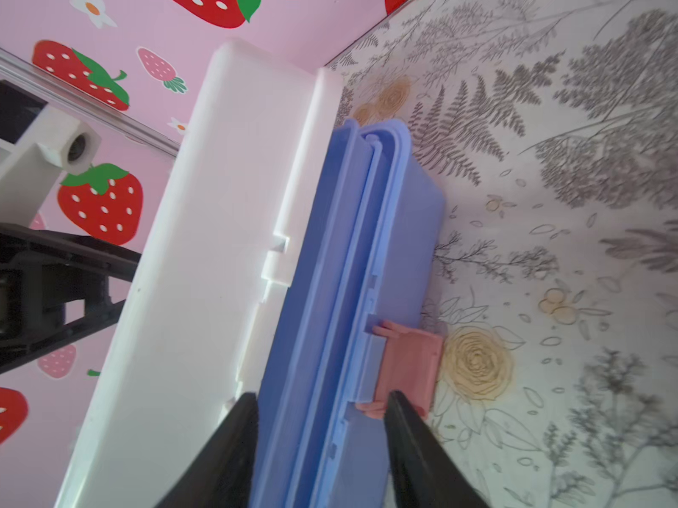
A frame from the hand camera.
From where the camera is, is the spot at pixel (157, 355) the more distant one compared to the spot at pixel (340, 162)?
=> No
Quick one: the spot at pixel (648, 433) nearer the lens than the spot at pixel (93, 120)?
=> Yes
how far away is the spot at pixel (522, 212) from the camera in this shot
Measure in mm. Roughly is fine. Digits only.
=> 180
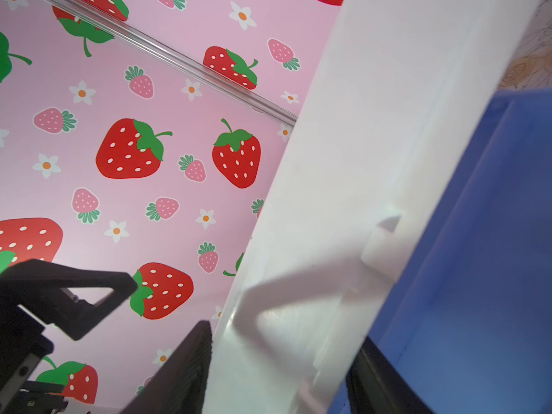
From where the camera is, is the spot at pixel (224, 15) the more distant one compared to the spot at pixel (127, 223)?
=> No
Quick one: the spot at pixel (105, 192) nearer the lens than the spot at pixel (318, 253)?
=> No
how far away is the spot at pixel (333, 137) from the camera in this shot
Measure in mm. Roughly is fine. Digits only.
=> 69
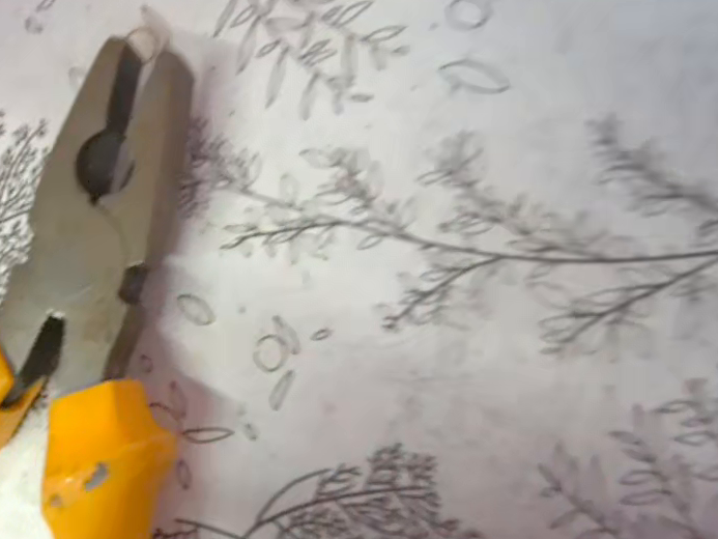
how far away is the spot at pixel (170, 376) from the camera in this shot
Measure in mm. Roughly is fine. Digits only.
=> 129
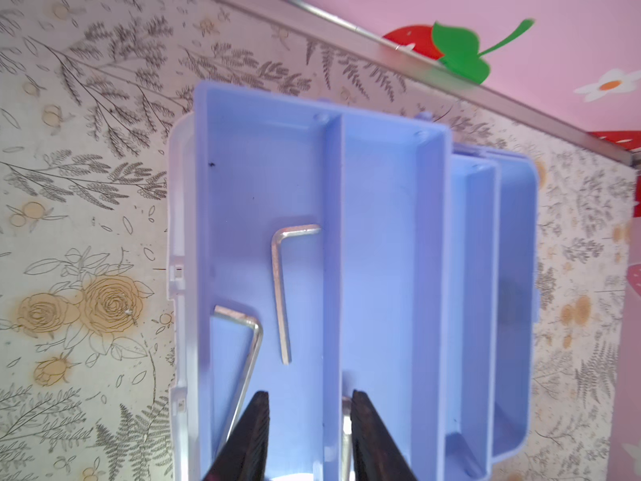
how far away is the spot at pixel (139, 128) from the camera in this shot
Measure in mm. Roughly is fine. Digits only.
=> 205
